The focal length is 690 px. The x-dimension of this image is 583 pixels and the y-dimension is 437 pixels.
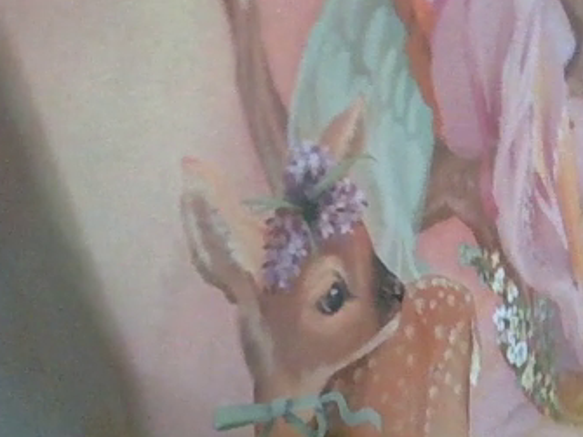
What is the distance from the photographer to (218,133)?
0.227ft

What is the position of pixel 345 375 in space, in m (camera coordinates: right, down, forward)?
(0.006, 0.019, 0.082)

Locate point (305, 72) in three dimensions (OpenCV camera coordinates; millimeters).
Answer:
(1, -16, 77)

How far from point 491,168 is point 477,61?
1.5cm

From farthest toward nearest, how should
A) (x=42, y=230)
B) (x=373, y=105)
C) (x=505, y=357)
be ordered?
(x=505, y=357)
(x=373, y=105)
(x=42, y=230)

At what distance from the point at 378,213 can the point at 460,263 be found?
19 millimetres

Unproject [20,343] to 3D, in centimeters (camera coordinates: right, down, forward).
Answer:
(-3.4, 1.6, 8.2)

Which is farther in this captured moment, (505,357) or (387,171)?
(505,357)

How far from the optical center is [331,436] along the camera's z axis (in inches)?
3.17

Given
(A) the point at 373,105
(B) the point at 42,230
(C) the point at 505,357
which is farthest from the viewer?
(C) the point at 505,357

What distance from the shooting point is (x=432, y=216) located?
0.305 ft

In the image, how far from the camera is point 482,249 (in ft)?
0.332

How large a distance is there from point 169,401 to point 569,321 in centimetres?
8.2

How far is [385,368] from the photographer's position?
0.087 meters

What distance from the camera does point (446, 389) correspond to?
0.096 meters

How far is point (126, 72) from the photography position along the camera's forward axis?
0.063 metres

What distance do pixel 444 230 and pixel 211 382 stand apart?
0.041 meters

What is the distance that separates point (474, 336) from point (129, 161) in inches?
2.37

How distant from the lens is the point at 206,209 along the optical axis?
6.8cm

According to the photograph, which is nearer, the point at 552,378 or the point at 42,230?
the point at 42,230

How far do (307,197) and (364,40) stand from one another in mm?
21

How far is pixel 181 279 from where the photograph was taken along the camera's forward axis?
6.7 centimetres

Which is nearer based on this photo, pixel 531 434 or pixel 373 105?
pixel 373 105
